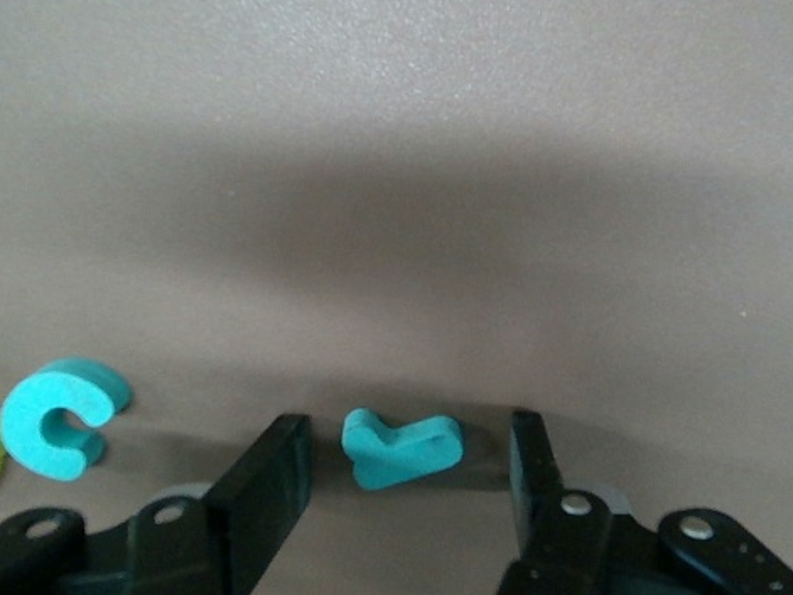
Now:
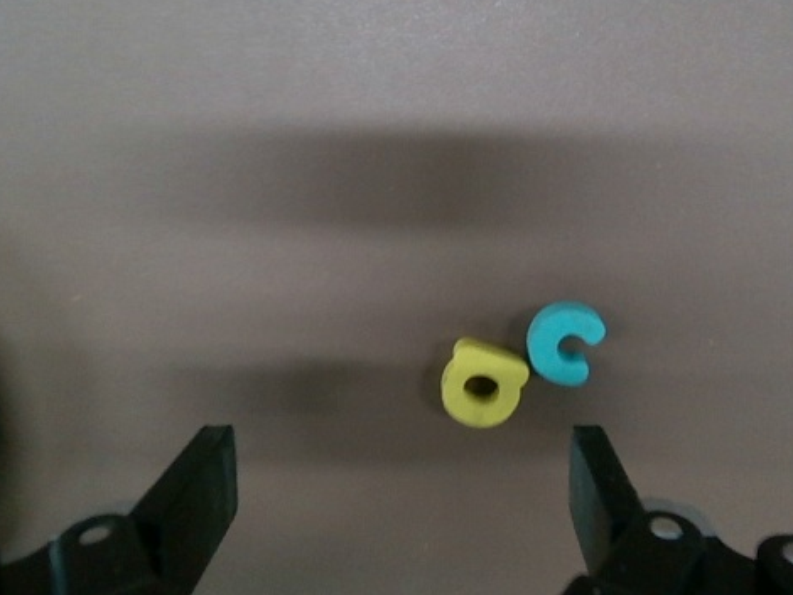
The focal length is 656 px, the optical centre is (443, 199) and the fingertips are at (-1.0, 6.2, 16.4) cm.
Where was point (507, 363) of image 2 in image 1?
out of view
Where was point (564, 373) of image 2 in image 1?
[49, 459]
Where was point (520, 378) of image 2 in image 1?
out of view
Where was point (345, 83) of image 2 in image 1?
out of view
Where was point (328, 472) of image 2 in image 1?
out of view
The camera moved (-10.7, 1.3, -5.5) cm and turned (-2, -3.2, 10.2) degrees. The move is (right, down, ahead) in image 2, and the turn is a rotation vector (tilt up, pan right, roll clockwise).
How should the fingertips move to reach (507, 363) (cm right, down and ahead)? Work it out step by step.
Match in image 1: out of view, so can't triangulate
Estimated depth ≈ 20.2 cm
Right of the camera = (x − centre x) × depth ÷ focal length = (507 − 443) × 20.2 ÷ 656 = 2.0 cm
Down from the camera = (y − centre y) × depth ÷ focal length = (363 − 199) × 20.2 ÷ 656 = 5.0 cm
From the fingertips = (right, down, depth) − fingertips = (2.0, 5.0, 20.2) − (-1.0, 6.2, 16.4) = (3.0, -1.2, 3.8) cm
Between the fingers? no
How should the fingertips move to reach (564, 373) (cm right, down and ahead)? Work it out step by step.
Match in image 1: (49, 459)
Lens distortion: small
Without the rotation = (49, 459) rotated by (2, 3.2, -10.2) degrees = (150, 485)
Parallax in x = 150 − 564 = -414 px
Pixels from centre = 150 − 443 = -293 px
Depth = (focal length × move right − pixels from centre × move ahead) ÷ parallax = (656 × (-10.7) − (-293) × (-5.5)) ÷ (-414) = (-7019.2 − 1611.5) ÷ (-414) = -8630.7 ÷ (-414) = 20.8 cm
Right of the camera = (x − centre x) × depth ÷ focal length = (564 − 443) × 20.8 ÷ 656 = 3.8 cm
Down from the camera = (y − centre y) × depth ÷ focal length = (373 − 199) × 20.8 ÷ 656 = 5.5 cm
From the fingertips = (right, down, depth) − fingertips = (3.8, 5.5, 20.8) − (-1.0, 6.2, 16.4) = (4.8, -0.7, 4.4) cm
Between the fingers? no
